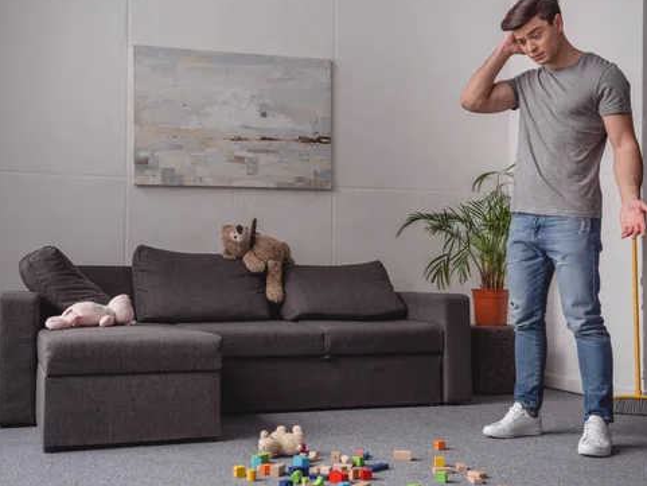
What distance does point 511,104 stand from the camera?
3.60 meters

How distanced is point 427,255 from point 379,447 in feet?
7.59

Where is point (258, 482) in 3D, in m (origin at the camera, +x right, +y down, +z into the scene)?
(-0.20, 0.76, 2.83)

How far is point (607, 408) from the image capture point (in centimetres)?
333

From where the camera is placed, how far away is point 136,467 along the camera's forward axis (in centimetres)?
302

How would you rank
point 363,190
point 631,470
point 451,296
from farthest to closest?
point 363,190 > point 451,296 > point 631,470

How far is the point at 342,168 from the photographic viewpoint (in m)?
5.45

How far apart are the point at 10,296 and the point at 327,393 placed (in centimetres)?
155

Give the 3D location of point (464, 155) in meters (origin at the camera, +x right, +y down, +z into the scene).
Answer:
(0.90, -0.56, 5.71)

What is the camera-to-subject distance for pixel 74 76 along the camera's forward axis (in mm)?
4964

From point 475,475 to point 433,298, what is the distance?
192 centimetres

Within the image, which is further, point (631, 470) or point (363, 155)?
point (363, 155)

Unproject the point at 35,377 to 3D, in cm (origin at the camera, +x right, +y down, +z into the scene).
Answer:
(-123, 57, 380)

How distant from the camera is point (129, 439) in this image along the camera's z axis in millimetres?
3361

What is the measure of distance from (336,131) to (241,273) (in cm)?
117

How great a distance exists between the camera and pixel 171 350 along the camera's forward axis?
3.43 m

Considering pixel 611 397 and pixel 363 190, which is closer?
pixel 611 397

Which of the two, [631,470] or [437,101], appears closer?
[631,470]

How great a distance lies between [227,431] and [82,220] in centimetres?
177

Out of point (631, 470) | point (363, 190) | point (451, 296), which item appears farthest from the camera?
point (363, 190)

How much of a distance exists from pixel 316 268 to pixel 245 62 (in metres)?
1.29

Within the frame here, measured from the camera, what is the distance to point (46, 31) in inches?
194

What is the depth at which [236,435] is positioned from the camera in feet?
12.0
